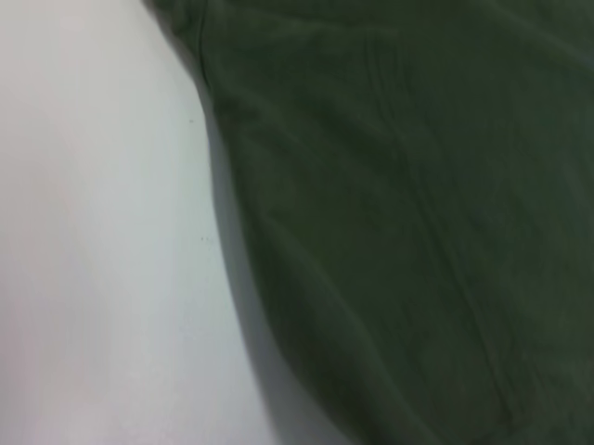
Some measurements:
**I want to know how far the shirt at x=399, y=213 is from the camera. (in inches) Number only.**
9.9

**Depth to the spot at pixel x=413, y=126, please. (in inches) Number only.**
10.5

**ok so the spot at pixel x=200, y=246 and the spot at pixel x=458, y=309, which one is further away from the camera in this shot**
spot at pixel x=458, y=309

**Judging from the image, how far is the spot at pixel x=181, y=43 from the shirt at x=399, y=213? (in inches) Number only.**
4.6

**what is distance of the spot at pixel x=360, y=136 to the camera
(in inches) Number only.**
9.9

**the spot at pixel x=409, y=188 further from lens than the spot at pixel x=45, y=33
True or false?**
True.

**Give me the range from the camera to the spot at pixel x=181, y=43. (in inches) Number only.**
8.9

